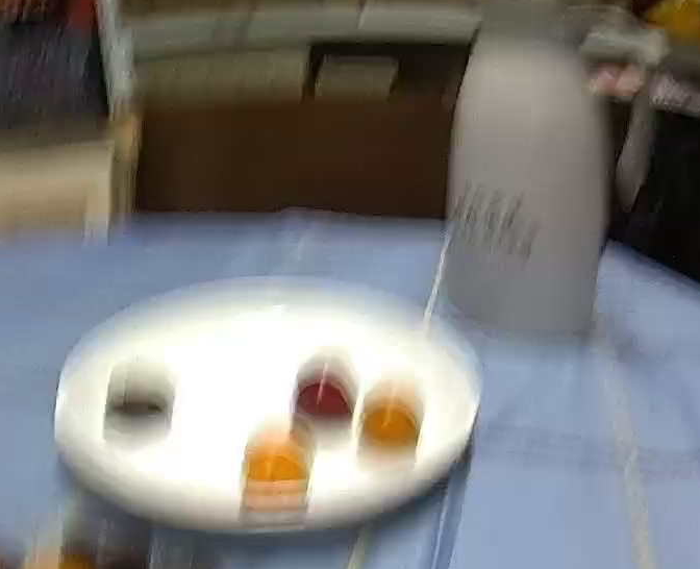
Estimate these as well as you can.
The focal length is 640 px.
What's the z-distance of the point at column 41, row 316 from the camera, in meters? 0.574m
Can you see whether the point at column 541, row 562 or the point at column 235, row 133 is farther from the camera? The point at column 235, row 133
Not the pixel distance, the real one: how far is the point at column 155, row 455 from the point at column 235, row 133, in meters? 1.072m
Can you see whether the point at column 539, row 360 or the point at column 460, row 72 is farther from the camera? The point at column 460, row 72
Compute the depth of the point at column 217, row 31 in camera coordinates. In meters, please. 1.283m
